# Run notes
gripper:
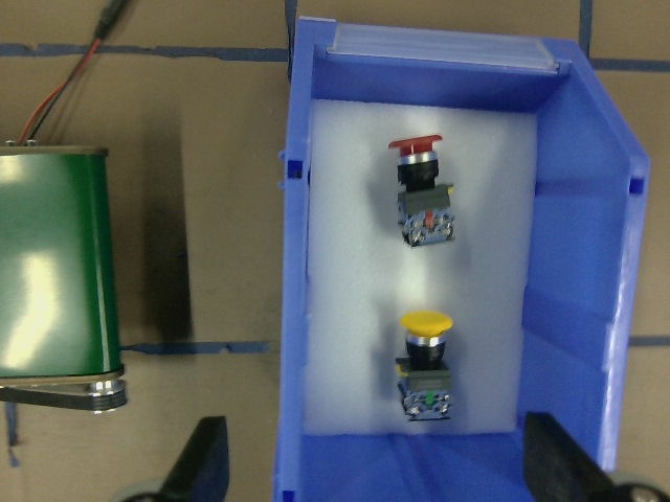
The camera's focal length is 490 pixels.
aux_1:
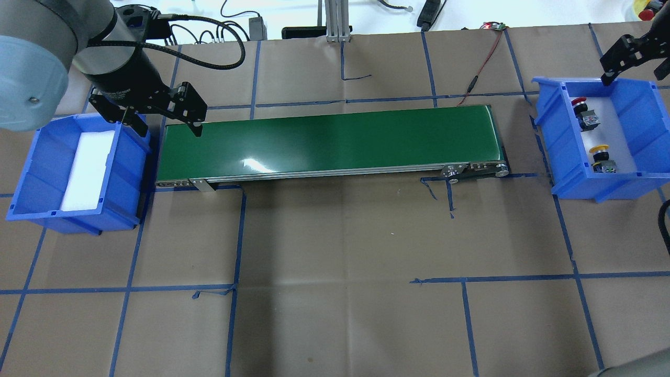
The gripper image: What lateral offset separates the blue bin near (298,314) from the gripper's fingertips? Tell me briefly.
Best guess: 33 millimetres left.
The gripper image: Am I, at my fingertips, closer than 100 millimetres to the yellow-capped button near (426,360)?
No.
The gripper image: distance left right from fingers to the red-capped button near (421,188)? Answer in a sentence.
It's 47 millimetres right.
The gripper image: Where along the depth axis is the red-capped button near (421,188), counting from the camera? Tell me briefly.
Looks like 344 millimetres.
